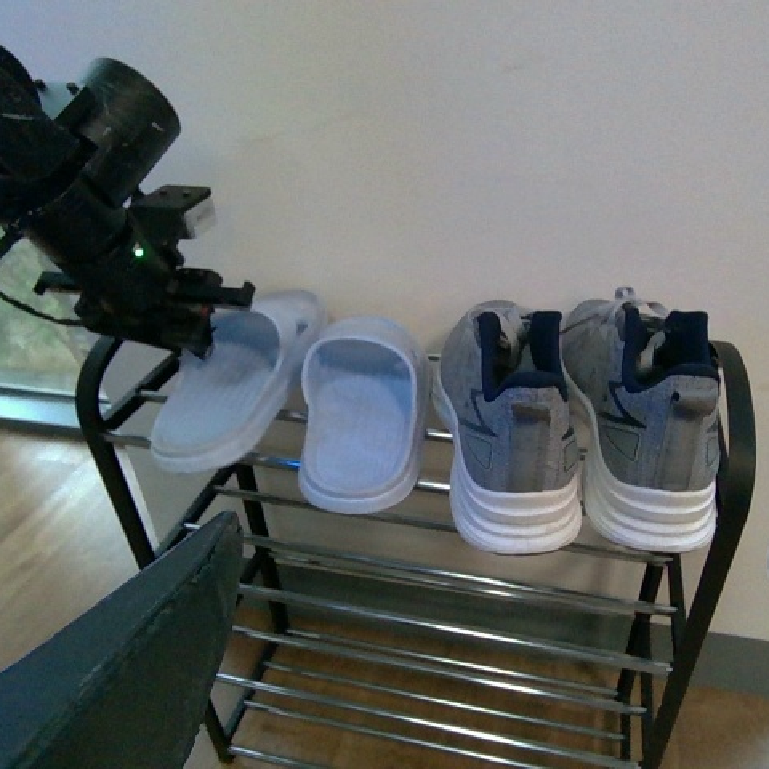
1. Range to the shoe near (641, 369)?
A: 39 cm
B: 11 cm
C: 21 cm
D: 71 cm
A
2. How far sideways must you move the gripper to be aligned with the shoe near (641, 369)?
A: left: 10 cm
B: right: 10 cm
B
